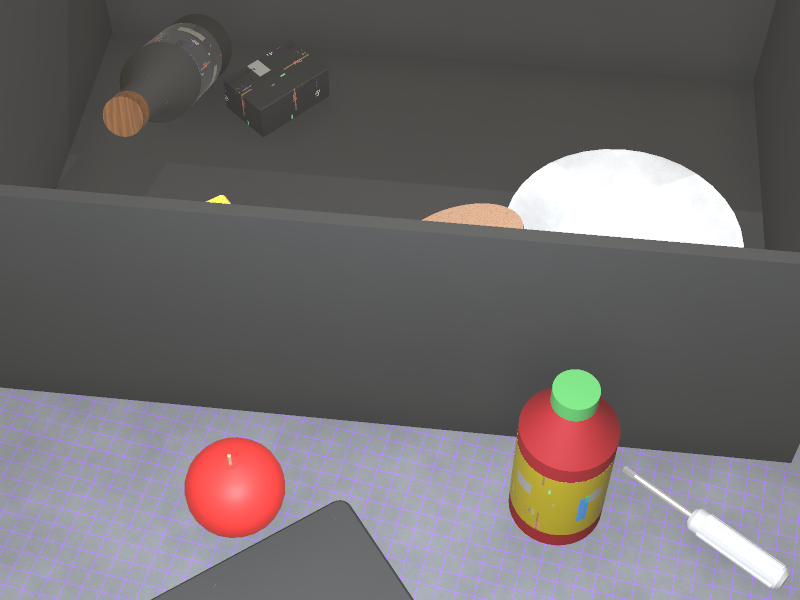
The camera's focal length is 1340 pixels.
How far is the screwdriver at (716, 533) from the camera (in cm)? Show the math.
Physical span ~ 13.1 cm
Edge pixels: (623, 468), (785, 581)
Apparent span = sqrt((785 - 623)**2 + (581 - 468)**2) = 198 px
Depth = focal length * physical span / apparent span = 1340 * 13.1 / 198 = 88.7 cm
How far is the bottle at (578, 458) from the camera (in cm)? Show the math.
Physical span ~ 6.3 cm
Edge pixels: (515, 449), (613, 464)
Apparent span = sqrt((613 - 515)**2 + (464 - 449)**2) = 99 px
Depth = focal length * physical span / apparent span = 1340 * 6.3 / 99 = 85.3 cm
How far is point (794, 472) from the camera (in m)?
0.957
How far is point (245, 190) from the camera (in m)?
1.117
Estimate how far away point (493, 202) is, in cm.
110.9
